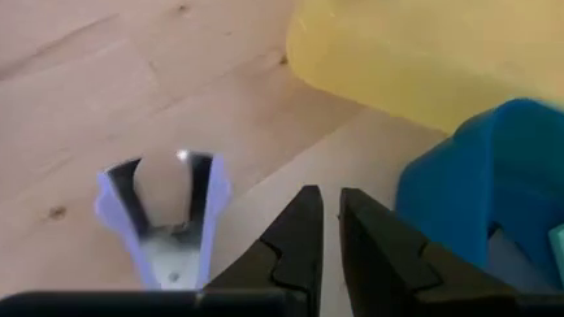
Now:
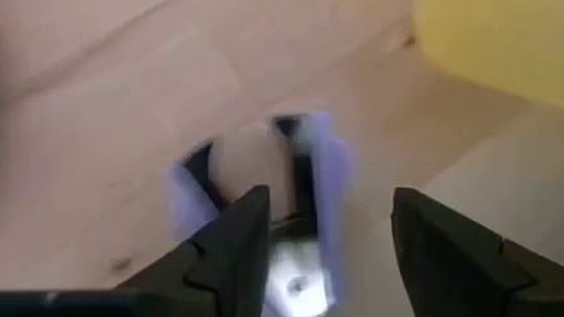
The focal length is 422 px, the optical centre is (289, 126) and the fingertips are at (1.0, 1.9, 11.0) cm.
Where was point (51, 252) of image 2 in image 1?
[0, 201]
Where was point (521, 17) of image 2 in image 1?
[360, 51]
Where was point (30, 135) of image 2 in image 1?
out of view
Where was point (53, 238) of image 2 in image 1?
[2, 190]
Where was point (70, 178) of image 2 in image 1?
[18, 146]
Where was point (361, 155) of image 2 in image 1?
[241, 139]
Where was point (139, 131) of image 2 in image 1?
[76, 114]
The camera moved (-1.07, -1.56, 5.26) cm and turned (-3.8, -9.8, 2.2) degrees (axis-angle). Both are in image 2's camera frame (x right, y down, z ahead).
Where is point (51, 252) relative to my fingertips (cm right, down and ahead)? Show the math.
Same point in image 1: (0, 201)
Lens distortion: small
Corrected for the turn = (0, 201) rotated by (3.8, 9.8, -2.2) degrees = (100, 175)
Parallax in y = 175 − 252 = -77 px
Pixels from centre = 175 − 126 = 49 px
Depth = (focal length × move down − pixels from centre × move ahead) / parallax = (422 × (-1.56) − 49 × 5.26) / (-77) = (-658.32 − 257.74) / (-77) = -916.06 / (-77) = 11.9 cm
Right of the camera = (x − centre x) × depth / focal length = (51 − 289) × 11.9 / 422 = -6.7 cm
Down from the camera = (y − centre y) × depth / focal length = (252 − 126) × 11.9 / 422 = 3.6 cm
From the fingertips = (right, down, depth) − fingertips = (-6.7, 3.6, 11.9) − (1.0, 1.9, 11.0) = (-7.7, 1.7, 0.9) cm
Between the fingers? no
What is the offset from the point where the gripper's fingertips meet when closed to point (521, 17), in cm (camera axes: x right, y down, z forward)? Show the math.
Same point in image 1: (360, 51)
Lens distortion: small
Corrected for the turn = (360, 51) rotated by (3.8, 9.8, -2.2) degrees = (435, 13)
Parallax in x = 435 − 521 = -86 px
Pixels from centre = 435 − 289 = 146 px
Depth = (focal length × move right − pixels from centre × move ahead) / parallax = (422 × (-1.07) − 146 × 5.26) / (-86) = (-451.54 − 767.96) / (-86) = -1219.5 / (-86) = 14.2 cm
Right of the camera = (x − centre x) × depth / focal length = (521 − 289) × 14.2 / 422 = 7.8 cm
Down from the camera = (y − centre y) × depth / focal length = (17 − 126) × 14.2 / 422 = -3.7 cm
From the fingertips = (right, down, depth) − fingertips = (7.8, -3.7, 14.2) − (1.0, 1.9, 11.0) = (6.8, -5.6, 3.2) cm
Between the fingers? no
